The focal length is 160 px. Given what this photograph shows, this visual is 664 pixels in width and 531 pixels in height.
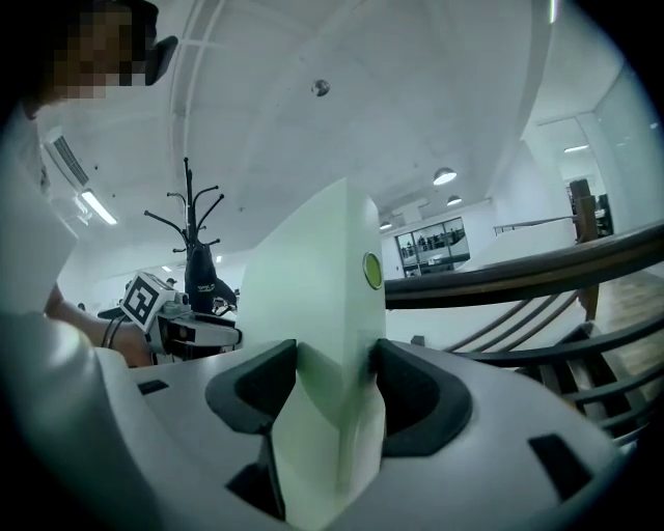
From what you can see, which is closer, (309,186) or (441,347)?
(441,347)

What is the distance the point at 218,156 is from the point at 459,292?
144.96 inches

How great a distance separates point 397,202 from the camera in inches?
238.44

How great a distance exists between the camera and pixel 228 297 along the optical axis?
0.623 m

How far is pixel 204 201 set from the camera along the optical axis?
127.20 inches

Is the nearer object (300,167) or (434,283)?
(434,283)

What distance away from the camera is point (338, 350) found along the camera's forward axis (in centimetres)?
9.6

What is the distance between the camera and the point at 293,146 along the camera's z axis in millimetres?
2651

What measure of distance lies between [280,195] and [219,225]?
76.61 inches

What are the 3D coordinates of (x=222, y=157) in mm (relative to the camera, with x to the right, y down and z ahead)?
(-2060, -2034, 2248)

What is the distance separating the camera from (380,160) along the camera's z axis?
3.582m

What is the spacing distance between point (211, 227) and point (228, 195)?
1.064 meters

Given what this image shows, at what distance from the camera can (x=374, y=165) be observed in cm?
378.6

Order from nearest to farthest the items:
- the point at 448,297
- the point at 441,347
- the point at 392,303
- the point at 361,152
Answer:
the point at 448,297 < the point at 392,303 < the point at 441,347 < the point at 361,152

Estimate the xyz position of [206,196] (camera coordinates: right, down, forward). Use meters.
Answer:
(-3.098, -1.699, 3.097)

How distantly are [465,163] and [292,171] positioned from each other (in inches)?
203.88

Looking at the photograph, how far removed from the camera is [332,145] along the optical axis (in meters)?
2.873

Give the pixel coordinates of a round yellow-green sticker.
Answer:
(372, 271)
